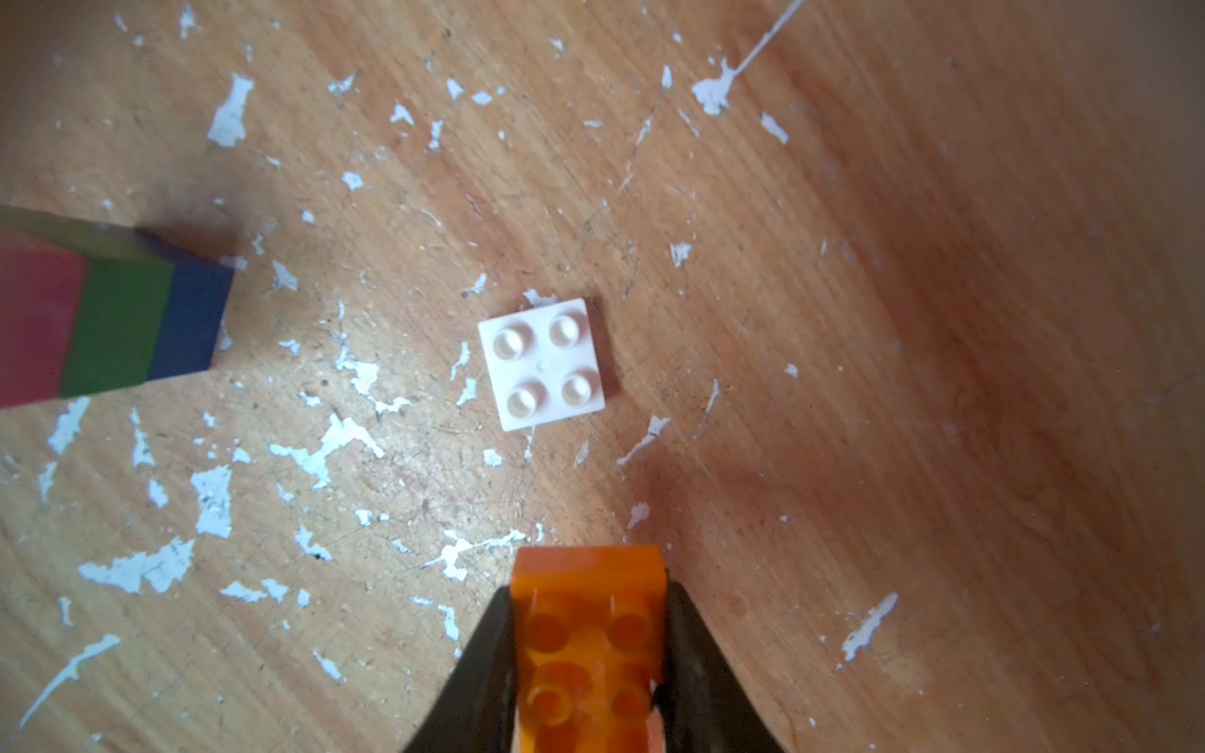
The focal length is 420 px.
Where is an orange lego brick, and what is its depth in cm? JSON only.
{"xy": [587, 594], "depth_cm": 8.3}
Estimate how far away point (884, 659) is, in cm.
15.1
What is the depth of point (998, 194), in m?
0.131
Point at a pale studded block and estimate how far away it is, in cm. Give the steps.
Position in the image: (541, 362)
Endpoints: (489, 377), (595, 353)
Apparent size = √((595 - 489)² + (377 - 353)²) = 109 px
Actual size ≈ 3.2 cm
Depth = focal length · actual size / apparent size = 420 · 3.2 / 109 = 12.3 cm
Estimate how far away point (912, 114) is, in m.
0.127
